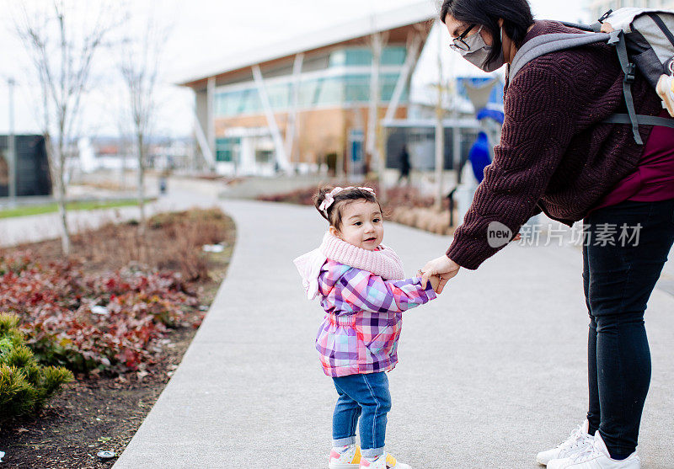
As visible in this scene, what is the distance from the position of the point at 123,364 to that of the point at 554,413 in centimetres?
257

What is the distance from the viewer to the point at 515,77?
2.29 meters

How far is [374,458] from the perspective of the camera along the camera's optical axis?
8.38 feet

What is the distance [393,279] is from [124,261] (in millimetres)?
6561

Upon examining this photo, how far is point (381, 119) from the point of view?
87.0 feet

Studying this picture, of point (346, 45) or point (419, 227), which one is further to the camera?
point (346, 45)

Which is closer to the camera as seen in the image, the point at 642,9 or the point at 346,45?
the point at 642,9

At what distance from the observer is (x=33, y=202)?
2708 cm

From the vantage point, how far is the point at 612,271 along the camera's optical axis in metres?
2.34

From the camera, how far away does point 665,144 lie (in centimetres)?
224

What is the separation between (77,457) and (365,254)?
156 cm

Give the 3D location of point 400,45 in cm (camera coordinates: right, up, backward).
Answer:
(437, 1297, -4656)

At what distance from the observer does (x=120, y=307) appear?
5.39 m

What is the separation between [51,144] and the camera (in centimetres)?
1013

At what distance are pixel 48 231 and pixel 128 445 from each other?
1081 centimetres

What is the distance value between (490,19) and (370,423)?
4.96ft

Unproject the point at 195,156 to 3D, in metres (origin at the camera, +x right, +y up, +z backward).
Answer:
(-14.53, 8.06, -69.75)

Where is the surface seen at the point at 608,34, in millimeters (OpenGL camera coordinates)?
(897, 662, -2238)

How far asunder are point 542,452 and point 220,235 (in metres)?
9.22

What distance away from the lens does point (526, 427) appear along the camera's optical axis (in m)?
3.10

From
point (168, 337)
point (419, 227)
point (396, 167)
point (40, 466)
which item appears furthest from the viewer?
point (396, 167)

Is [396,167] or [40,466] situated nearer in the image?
[40,466]

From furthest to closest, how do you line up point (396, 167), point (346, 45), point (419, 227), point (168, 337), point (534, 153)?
point (346, 45) → point (396, 167) → point (419, 227) → point (168, 337) → point (534, 153)
